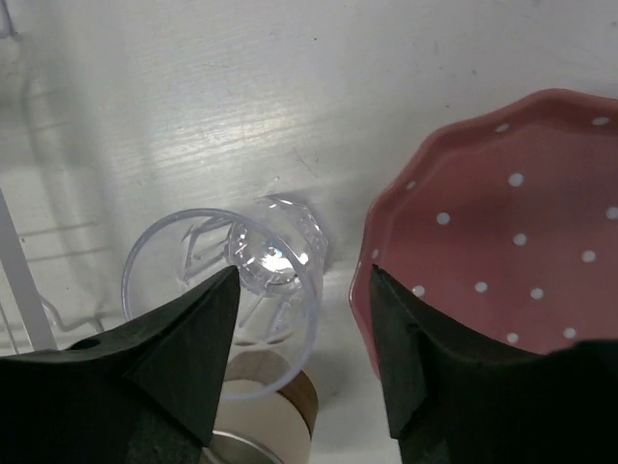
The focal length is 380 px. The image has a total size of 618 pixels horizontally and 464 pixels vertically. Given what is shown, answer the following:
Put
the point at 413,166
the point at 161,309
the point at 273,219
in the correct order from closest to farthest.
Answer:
the point at 161,309 < the point at 413,166 < the point at 273,219

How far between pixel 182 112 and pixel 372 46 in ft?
0.38

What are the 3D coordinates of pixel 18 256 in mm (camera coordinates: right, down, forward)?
(-180, 16, 227)

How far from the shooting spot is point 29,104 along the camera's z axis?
245 mm

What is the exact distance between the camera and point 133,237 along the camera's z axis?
0.25 meters

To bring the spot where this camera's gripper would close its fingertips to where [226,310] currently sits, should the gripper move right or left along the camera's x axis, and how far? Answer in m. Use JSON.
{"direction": "left", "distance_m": 0.026}

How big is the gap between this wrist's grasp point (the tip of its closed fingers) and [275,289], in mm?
99

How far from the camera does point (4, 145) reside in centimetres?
25.5

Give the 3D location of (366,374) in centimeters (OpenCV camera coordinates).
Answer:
(3.2, 9.4, 24.7)

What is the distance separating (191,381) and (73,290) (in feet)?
0.75

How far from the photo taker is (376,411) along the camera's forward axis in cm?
25.2

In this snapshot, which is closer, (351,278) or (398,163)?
(398,163)

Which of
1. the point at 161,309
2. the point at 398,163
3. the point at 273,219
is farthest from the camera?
the point at 273,219

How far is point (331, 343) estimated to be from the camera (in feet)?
0.81

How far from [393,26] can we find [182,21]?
119mm

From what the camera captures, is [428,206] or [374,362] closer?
[428,206]

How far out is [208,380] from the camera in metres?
0.11

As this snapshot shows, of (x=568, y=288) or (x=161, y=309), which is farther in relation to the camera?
(x=568, y=288)

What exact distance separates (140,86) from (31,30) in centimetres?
7.8

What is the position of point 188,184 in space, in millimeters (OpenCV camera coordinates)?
(-80, -29, 238)

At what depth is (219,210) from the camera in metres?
0.24

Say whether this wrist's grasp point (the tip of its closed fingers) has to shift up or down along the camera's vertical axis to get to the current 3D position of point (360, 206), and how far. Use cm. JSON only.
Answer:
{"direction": "up", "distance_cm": 3.2}

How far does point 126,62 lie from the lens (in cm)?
22.6

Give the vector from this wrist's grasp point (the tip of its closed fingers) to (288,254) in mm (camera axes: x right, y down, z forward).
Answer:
(-12, -3, 84)

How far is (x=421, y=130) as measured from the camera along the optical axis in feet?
0.68

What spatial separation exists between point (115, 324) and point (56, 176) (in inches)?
4.35

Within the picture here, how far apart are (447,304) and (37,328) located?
24.2cm
